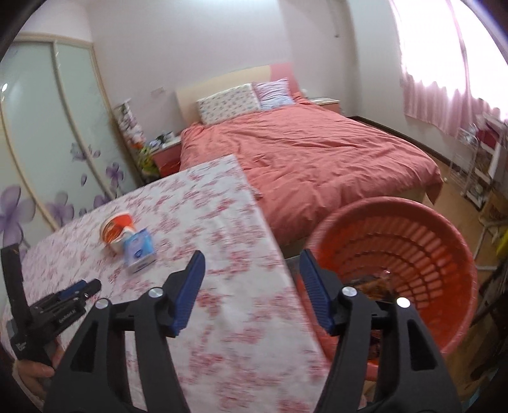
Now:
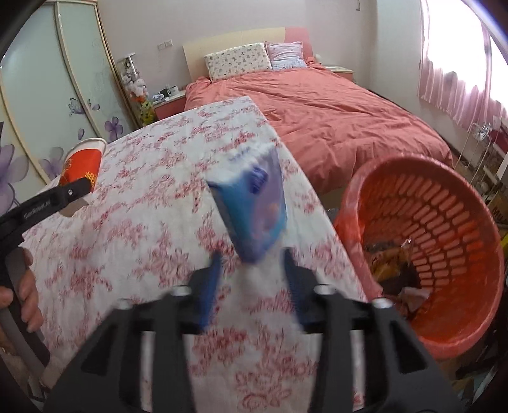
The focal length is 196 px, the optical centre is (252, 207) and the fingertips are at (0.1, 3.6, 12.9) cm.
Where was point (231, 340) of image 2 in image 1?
[213, 361]
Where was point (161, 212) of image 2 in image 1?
[163, 271]
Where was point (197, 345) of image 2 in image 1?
[191, 365]
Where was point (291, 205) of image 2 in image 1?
[256, 265]
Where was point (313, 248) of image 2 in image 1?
[272, 299]
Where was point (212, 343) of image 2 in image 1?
[201, 363]
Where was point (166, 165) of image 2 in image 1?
[164, 230]
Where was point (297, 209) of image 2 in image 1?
[261, 268]
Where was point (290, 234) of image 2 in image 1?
[254, 288]
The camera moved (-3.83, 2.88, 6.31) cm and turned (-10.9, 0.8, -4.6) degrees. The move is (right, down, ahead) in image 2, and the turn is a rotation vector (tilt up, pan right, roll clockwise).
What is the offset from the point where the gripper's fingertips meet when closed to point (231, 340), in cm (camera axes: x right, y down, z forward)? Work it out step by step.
Same point in image 1: (213, 361)
Lens distortion: too large to triangulate
Depth by eye ~ 11.4 cm
Right of the camera ~ -1.5 cm
Down from the camera ~ 9.3 cm
From the fingertips = (right, down, depth) - fingertips = (-1.5, 9.3, 11.4) - (0.1, 3.6, 12.9) = (-1.6, 5.7, -1.5) cm
Would closing now pinch that exact spot? no
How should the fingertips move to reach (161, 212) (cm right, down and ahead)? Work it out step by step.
Same point in image 1: (163, 271)
Lens distortion: too large to triangulate
Depth by eye ~ 20.6 cm
Right of the camera ~ -10.4 cm
Down from the camera ~ 0.6 cm
From the fingertips = (right, down, depth) - fingertips = (-10.4, 0.6, 20.6) - (0.1, 3.6, 12.9) = (-10.5, -3.0, 7.7) cm
Would closing now pinch that exact spot? no
